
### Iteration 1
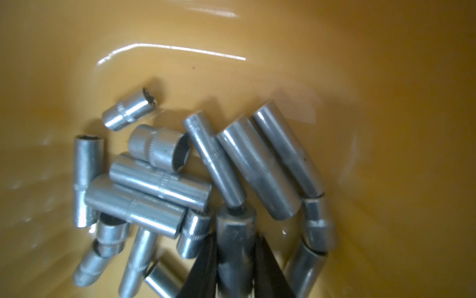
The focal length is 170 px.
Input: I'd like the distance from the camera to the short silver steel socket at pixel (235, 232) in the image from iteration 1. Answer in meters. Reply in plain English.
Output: Depth: 0.076 metres.

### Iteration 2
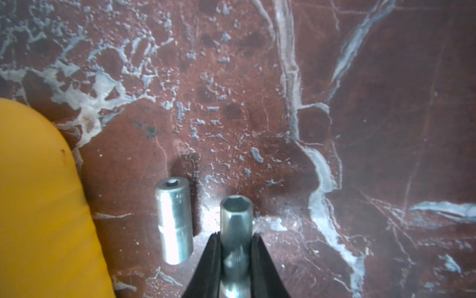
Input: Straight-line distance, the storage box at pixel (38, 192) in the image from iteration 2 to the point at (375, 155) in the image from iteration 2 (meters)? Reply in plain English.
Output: Estimated: 0.184 metres.

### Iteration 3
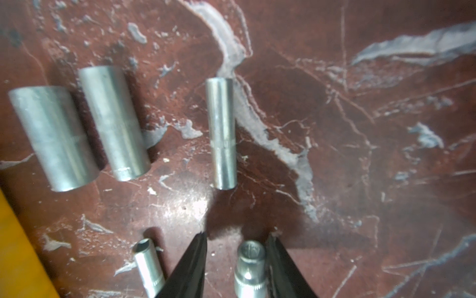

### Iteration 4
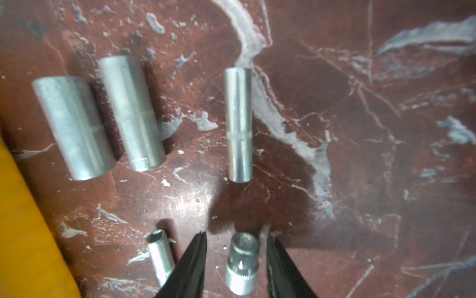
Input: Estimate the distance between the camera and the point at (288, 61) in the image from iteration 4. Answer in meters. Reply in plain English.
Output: The depth is 0.072 metres.
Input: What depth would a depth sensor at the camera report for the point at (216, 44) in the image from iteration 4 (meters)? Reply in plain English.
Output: Maybe 0.075 metres.

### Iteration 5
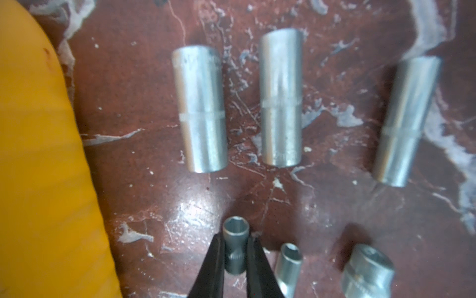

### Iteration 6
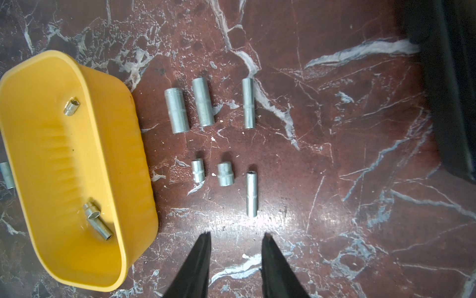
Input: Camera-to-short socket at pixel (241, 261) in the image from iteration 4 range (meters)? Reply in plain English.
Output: 0.090 metres, roughly.
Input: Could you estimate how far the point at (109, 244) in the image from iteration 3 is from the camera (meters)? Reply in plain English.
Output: That's 0.117 metres.
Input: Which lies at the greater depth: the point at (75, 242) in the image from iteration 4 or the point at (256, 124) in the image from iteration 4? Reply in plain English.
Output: That's the point at (75, 242) in the image from iteration 4.
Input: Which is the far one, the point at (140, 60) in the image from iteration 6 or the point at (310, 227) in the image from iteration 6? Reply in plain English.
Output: The point at (140, 60) in the image from iteration 6 is more distant.
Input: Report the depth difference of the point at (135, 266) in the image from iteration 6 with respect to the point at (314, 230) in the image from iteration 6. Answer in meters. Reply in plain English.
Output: That's about 0.088 metres.
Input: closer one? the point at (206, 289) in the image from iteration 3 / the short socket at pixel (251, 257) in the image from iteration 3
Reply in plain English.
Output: The short socket at pixel (251, 257) in the image from iteration 3 is the nearer one.
